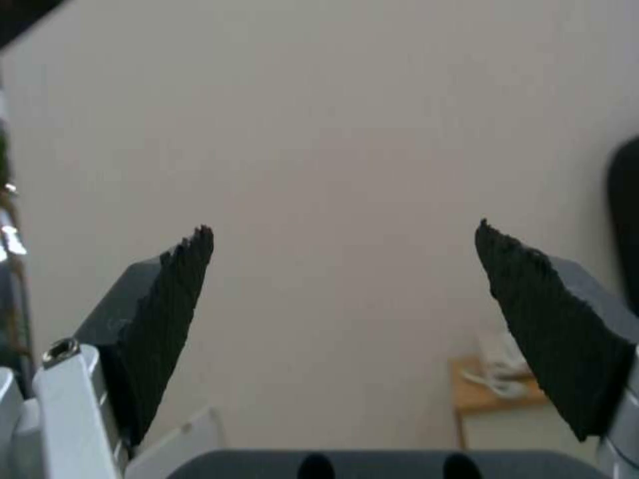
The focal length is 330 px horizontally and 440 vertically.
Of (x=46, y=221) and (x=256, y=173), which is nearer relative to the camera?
(x=256, y=173)

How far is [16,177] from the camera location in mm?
1785

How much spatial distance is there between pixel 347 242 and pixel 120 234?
1137 millimetres

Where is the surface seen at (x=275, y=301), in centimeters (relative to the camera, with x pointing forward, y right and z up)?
(132.0, -18.2, -19.1)

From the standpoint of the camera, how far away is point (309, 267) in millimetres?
1270

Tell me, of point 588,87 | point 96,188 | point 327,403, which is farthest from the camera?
point 96,188

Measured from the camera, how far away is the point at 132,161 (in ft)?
5.062

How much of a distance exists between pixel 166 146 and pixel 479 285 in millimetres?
1372

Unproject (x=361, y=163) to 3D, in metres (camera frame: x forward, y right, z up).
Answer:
(1.199, 0.150, 0.209)

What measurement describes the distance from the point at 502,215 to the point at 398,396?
59.3 centimetres

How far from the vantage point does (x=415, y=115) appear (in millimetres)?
1136

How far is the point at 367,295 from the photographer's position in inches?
47.37

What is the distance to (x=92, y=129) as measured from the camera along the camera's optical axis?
5.331 feet

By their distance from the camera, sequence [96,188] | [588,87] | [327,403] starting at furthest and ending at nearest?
[96,188]
[327,403]
[588,87]

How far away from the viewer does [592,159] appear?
987mm

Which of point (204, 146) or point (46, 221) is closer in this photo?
point (204, 146)

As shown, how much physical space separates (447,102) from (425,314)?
55.7cm

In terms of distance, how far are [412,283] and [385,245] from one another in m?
0.140

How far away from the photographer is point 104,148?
1.600 m

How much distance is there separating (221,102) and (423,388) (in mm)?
1176

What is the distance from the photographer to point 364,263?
3.948ft

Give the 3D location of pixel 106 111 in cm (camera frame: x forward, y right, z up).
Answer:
(159.0, -105.7, 47.4)

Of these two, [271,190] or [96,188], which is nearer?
[271,190]
